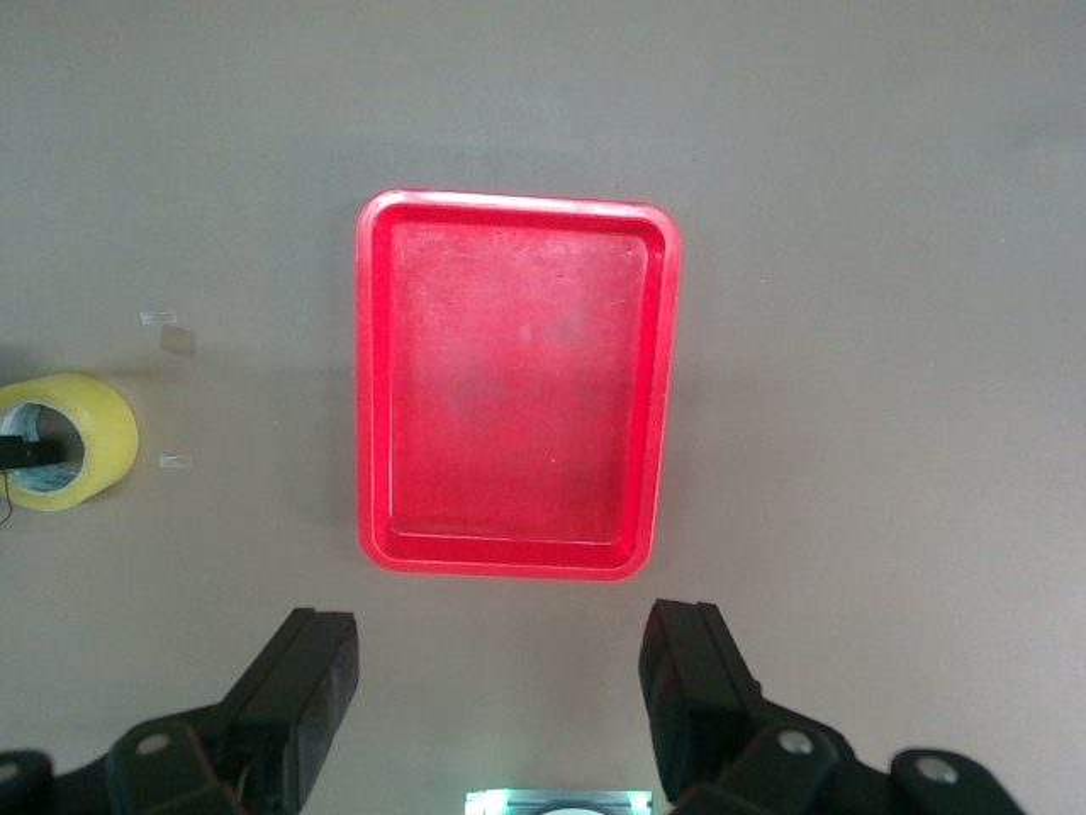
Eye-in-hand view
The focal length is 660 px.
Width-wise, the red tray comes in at 265 millimeters.
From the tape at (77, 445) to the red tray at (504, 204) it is 446 millimeters.
